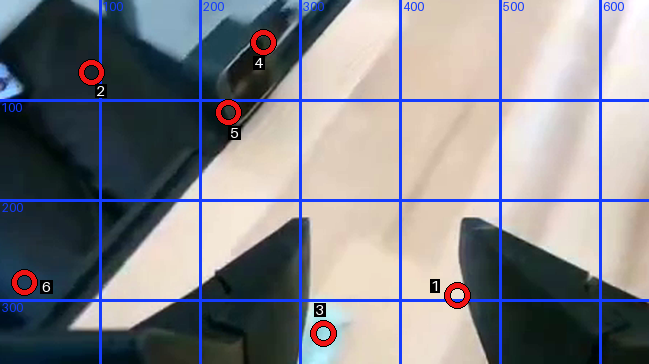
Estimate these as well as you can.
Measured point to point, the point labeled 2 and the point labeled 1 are 51 cm apart.
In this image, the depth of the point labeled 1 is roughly 23 cm.
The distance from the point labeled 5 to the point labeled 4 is 4 cm.
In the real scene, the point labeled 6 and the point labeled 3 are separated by 35 cm, point to point.
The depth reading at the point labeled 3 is 22 cm.
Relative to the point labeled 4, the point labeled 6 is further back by 18 cm.
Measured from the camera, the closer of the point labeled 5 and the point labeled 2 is the point labeled 5.
